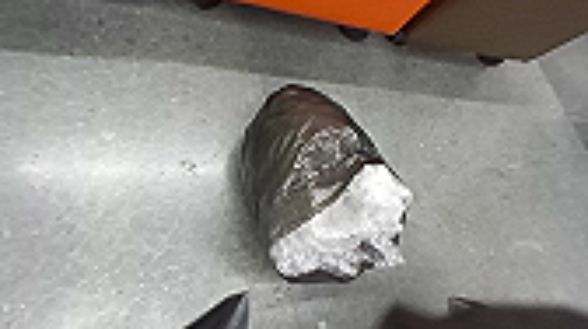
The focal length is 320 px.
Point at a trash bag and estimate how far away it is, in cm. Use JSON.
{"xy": [302, 166], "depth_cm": 50.2}
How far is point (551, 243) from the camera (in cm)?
108.8
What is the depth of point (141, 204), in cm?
61.4
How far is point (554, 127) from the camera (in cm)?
133.2
